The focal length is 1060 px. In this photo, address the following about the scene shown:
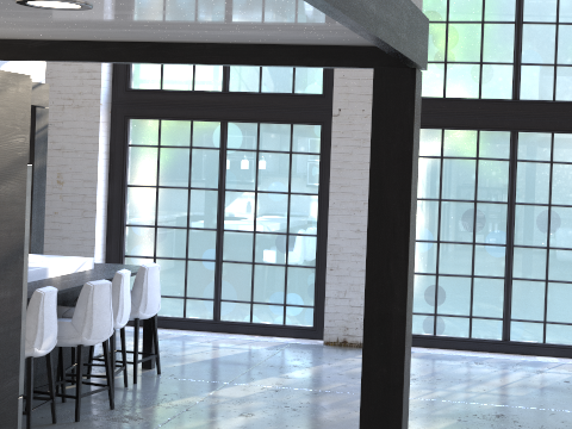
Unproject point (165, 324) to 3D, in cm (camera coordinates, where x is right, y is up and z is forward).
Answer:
(-126, -116, 1132)

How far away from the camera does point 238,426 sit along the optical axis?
7353 mm

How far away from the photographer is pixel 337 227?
10510 mm

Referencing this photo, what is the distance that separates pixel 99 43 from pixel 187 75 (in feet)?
23.0

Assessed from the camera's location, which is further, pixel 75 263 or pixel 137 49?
pixel 75 263

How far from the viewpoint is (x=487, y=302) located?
34.3ft

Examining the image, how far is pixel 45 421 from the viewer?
7373 millimetres

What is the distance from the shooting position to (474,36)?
34.1ft

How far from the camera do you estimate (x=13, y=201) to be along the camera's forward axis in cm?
493

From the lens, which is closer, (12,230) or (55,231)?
(12,230)

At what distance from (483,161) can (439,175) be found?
1.53 ft

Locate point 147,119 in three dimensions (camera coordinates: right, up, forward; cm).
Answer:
(-147, 101, 1134)

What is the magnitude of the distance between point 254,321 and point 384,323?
7335 millimetres

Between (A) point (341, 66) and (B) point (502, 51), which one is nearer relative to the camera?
(A) point (341, 66)

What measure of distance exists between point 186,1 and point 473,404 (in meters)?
5.80

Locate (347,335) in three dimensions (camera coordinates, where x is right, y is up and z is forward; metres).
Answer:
(0.61, -1.20, 10.53)

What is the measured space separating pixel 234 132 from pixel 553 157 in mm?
3297

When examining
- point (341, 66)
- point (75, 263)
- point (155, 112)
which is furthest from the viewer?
point (155, 112)

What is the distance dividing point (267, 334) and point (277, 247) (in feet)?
2.96

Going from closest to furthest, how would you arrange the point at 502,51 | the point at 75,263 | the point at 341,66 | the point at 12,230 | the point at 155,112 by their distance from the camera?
the point at 341,66 → the point at 12,230 → the point at 75,263 → the point at 502,51 → the point at 155,112

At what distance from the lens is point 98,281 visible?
295 inches

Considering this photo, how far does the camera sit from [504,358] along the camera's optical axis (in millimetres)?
10173

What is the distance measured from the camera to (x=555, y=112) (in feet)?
33.3
